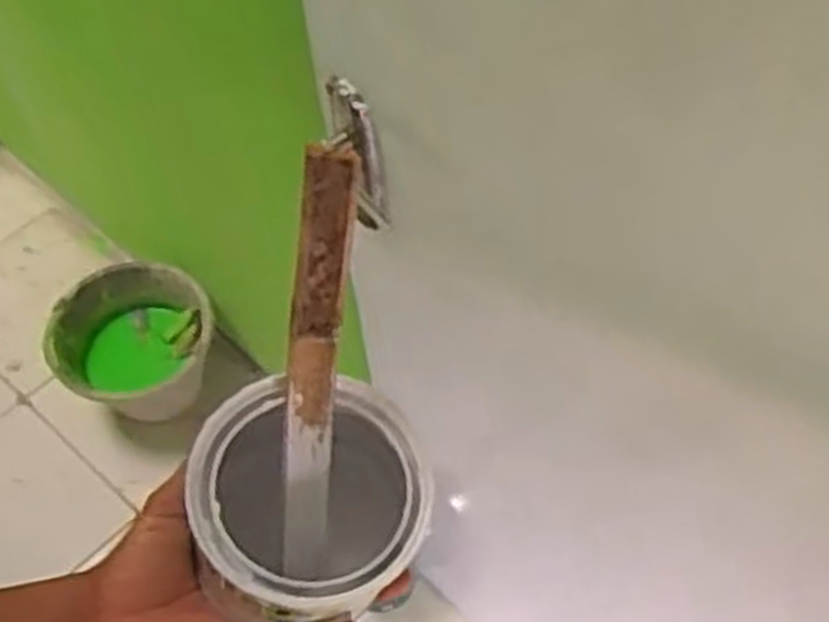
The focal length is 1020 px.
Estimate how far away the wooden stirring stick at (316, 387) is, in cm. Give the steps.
Edges: (332, 143), (295, 577)
Physical size ≈ 19.3 cm
Size in pixels = √((332 - 295)² + (577 - 143)²) = 436 px
Distance = focal length × physical size / size in pixels = 1020 × 19.3 / 436 = 45.2 cm
